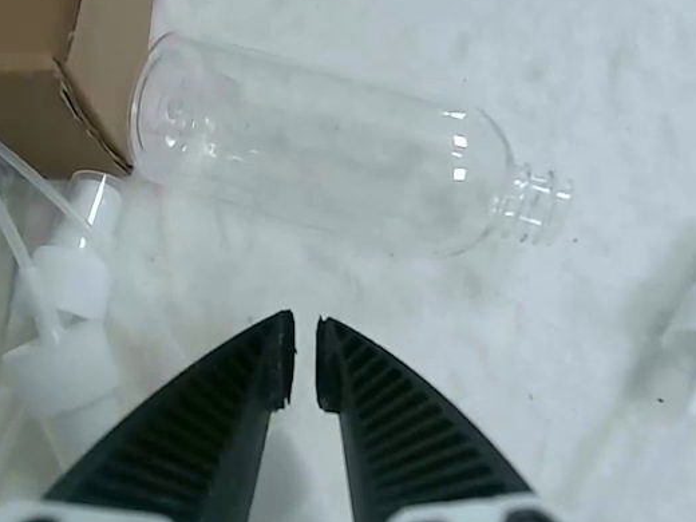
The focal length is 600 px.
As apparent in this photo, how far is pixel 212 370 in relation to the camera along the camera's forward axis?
116mm

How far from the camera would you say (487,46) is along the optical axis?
201mm

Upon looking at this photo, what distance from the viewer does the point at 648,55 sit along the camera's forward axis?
0.659 ft

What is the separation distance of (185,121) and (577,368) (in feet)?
0.449

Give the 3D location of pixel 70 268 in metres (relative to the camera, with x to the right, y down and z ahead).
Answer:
(-0.077, 0.002, 0.165)

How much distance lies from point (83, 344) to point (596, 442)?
137 mm

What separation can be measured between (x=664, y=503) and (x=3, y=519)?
0.495ft

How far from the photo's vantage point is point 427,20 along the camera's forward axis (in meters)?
0.204

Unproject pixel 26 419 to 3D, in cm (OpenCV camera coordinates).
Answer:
(-8.6, 4.2, 15.9)

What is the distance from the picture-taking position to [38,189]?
17.8 centimetres

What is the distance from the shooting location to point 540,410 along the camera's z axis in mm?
163

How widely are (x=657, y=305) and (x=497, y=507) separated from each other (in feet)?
0.384

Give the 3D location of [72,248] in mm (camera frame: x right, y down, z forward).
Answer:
(-77, -4, 168)

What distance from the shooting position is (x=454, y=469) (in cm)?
9.2

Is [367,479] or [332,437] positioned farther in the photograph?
[332,437]

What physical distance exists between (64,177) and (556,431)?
0.525 ft

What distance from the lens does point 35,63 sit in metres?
0.145

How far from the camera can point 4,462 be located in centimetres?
15.5

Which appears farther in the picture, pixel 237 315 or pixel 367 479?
pixel 237 315

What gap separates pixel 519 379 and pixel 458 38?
0.113 meters

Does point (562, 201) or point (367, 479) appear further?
point (562, 201)
